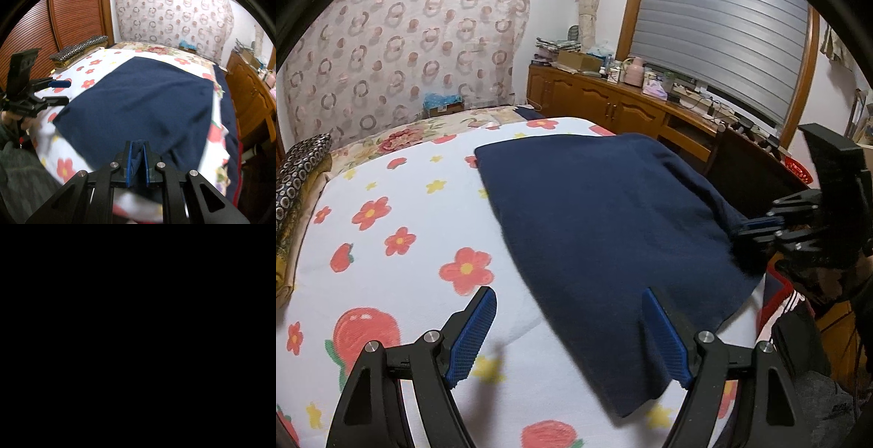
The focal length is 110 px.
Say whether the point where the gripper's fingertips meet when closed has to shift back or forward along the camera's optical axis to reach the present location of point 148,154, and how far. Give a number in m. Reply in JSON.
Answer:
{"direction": "back", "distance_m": 0.042}

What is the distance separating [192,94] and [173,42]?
6.450 feet

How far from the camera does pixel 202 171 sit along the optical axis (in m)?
0.127

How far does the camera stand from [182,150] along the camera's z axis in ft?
0.450

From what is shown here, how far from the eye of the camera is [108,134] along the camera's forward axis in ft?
0.513

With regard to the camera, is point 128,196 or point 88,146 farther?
point 88,146

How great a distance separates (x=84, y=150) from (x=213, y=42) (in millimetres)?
2175

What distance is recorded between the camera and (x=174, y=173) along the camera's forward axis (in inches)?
2.45

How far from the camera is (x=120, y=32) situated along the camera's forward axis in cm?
173.7

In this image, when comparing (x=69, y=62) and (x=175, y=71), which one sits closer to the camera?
(x=175, y=71)

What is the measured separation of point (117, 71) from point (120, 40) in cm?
228.5

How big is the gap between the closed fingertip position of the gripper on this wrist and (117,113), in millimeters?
76

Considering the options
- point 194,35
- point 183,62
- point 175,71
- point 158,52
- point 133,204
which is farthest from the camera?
point 194,35

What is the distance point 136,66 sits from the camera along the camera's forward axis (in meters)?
0.295

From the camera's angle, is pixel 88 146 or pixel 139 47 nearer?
pixel 88 146

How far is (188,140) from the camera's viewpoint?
14.6 centimetres

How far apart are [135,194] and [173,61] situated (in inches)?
15.82

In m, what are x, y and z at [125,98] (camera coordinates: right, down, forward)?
(-0.022, -0.036, 0.202)

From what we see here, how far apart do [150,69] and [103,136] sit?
0.728 ft

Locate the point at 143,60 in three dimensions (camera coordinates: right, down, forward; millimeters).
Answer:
(22, -184, 314)

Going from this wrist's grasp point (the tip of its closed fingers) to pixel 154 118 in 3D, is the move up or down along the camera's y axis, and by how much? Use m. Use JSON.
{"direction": "up", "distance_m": 0.035}

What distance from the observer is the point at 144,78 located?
0.252 metres

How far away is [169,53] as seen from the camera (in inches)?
40.15

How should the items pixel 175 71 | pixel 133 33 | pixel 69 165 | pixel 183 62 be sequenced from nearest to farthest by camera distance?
pixel 69 165 → pixel 175 71 → pixel 183 62 → pixel 133 33

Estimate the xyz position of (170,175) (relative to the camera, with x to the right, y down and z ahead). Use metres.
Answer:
(0.022, 0.038, 0.061)

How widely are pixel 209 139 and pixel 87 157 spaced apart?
8.16 inches

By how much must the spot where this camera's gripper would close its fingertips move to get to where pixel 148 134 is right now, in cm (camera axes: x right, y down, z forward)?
(1.5, -1.3, 2.8)
